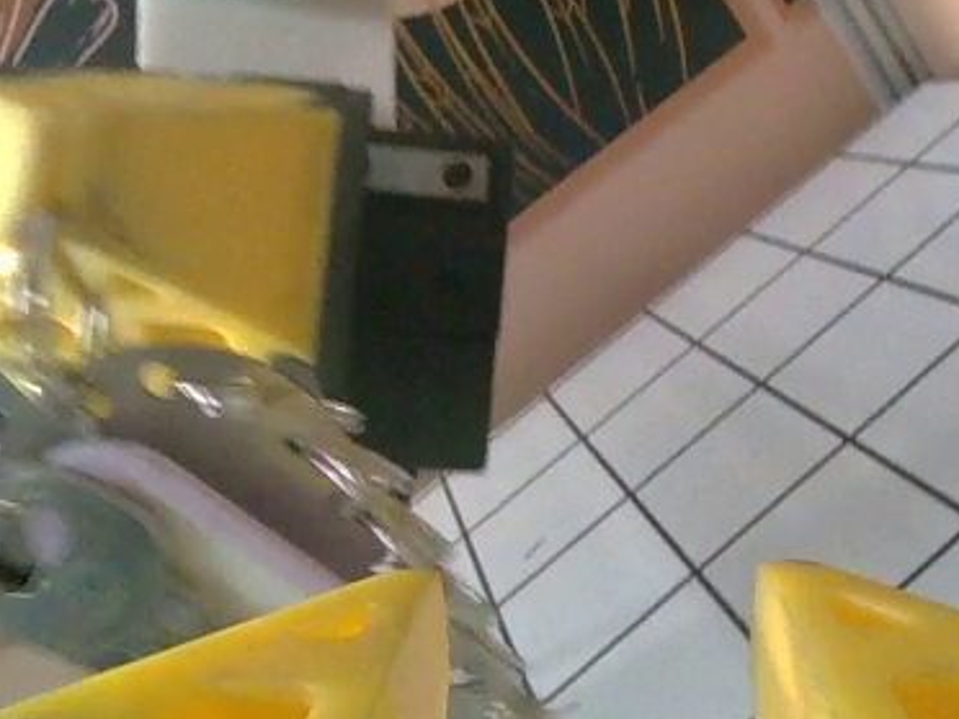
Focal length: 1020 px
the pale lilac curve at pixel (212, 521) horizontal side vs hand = left
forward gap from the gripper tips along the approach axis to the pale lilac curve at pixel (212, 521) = 1.5 cm
